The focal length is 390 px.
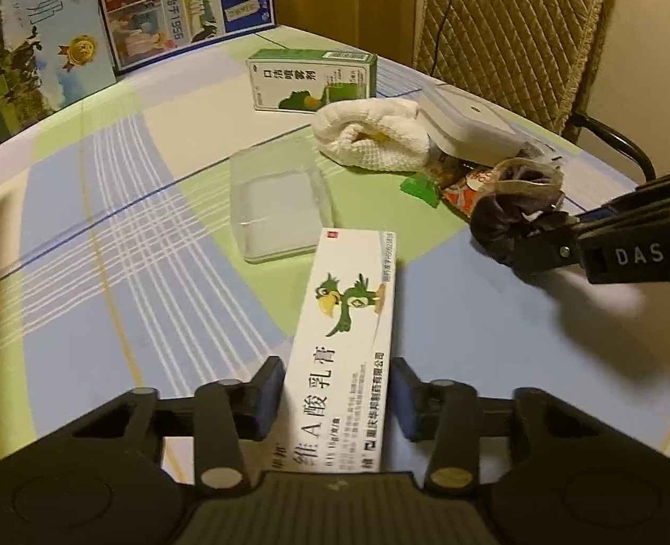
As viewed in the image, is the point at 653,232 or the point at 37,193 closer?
the point at 653,232

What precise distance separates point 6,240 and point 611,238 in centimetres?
40.9

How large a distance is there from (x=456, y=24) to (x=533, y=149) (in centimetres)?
67.7

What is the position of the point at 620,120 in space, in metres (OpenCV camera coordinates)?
(0.589, -0.313, 0.607)

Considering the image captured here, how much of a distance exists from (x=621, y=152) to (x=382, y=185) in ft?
1.167

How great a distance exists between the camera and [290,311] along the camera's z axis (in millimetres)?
201

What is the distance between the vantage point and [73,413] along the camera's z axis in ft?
0.522

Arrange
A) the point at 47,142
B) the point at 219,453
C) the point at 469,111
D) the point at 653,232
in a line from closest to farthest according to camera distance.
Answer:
the point at 219,453 < the point at 653,232 < the point at 469,111 < the point at 47,142

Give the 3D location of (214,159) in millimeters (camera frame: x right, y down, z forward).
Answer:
(-100, -93, 305)

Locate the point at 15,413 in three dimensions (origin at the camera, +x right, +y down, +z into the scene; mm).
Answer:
(-180, 80, 155)

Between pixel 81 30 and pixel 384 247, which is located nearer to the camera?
pixel 384 247

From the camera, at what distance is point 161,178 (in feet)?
0.953

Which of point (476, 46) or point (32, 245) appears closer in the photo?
point (32, 245)

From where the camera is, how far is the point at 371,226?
0.243 m

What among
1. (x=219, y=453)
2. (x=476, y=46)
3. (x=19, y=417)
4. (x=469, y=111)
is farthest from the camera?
(x=476, y=46)

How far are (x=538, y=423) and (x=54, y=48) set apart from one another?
0.622m

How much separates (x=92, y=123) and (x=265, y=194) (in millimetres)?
298

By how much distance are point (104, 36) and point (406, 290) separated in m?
0.542

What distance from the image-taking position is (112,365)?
0.180 m

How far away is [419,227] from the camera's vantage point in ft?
0.785

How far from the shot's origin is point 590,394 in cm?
15.6

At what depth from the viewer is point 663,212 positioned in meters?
0.094

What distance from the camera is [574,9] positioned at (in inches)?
19.53
